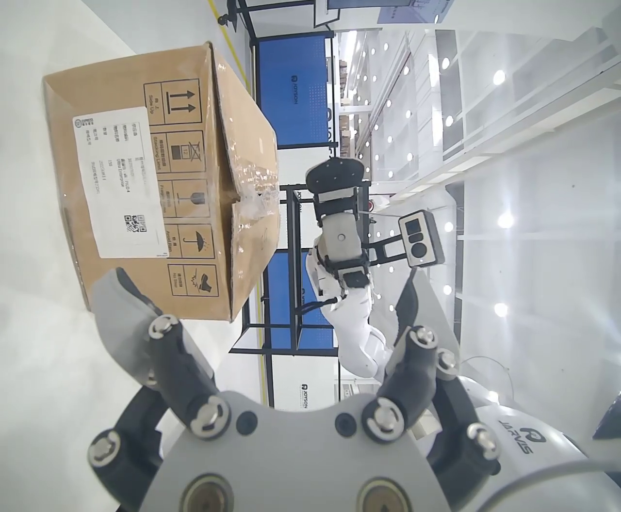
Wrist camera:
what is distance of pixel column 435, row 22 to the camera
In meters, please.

Looks like 2.680 meters.

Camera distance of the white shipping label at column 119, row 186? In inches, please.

I'd estimate 7.8 inches.

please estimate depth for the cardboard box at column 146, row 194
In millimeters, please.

Close to 198 millimeters.

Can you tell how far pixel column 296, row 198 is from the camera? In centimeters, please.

That's 118.3 centimeters.

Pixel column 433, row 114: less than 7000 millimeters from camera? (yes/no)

yes

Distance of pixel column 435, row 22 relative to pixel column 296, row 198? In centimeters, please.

Around 357.3 centimeters.

